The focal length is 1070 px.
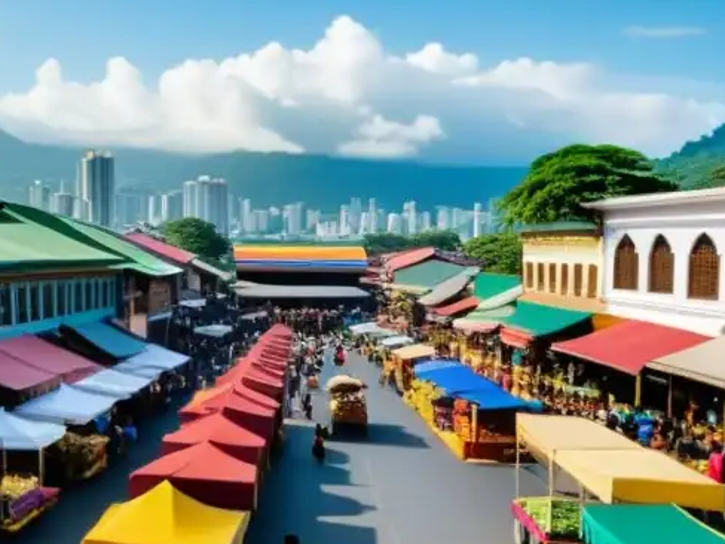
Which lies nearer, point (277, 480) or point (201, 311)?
point (277, 480)

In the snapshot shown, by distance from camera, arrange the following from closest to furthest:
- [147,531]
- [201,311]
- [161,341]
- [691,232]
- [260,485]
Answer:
[147,531], [260,485], [691,232], [161,341], [201,311]

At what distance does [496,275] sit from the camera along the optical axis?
56.5m

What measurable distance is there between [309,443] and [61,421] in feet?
30.0

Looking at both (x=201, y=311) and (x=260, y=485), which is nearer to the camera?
(x=260, y=485)

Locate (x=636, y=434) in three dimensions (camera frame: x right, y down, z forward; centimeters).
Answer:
(722, 431, 2819)

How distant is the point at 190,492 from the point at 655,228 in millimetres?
21373

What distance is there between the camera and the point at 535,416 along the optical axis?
21.5m

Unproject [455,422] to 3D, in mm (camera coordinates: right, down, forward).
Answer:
(2695, 4410, 31026)

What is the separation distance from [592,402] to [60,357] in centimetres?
1597

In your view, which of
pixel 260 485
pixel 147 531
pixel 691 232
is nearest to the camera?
pixel 147 531

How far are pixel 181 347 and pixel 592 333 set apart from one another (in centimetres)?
2209

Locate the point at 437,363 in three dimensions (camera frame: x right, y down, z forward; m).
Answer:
(2.51, 3.10, 36.00)

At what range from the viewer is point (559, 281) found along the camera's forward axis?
42034mm

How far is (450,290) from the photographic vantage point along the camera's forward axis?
198ft

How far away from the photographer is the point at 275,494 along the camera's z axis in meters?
23.3

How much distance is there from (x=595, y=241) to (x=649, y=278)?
4609mm

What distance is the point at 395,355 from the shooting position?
43129 millimetres

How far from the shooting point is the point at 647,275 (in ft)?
111

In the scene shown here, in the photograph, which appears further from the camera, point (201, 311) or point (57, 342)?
point (201, 311)

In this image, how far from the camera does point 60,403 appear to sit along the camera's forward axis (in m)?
24.0

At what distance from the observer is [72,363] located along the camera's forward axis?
29193mm

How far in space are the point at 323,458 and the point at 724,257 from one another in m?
12.0
